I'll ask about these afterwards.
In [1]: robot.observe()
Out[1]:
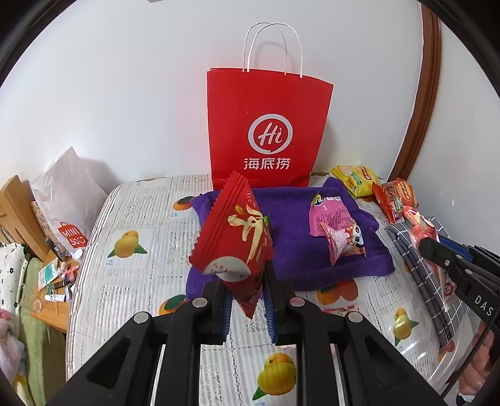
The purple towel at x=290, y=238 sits 0.353 m from the camera.
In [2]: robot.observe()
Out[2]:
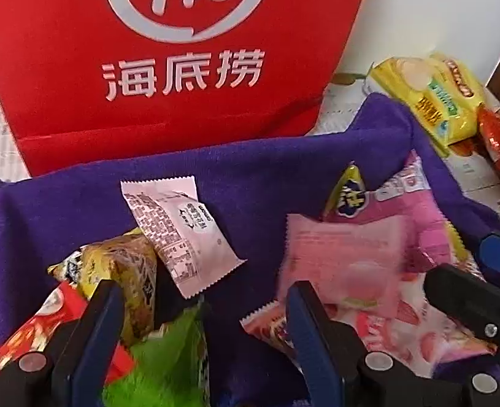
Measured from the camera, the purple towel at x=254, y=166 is 0.259 m away.
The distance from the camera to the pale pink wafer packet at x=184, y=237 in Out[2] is 0.214 m.
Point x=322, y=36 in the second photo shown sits 0.216 m from the camera.
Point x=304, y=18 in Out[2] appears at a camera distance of 0.200 m.
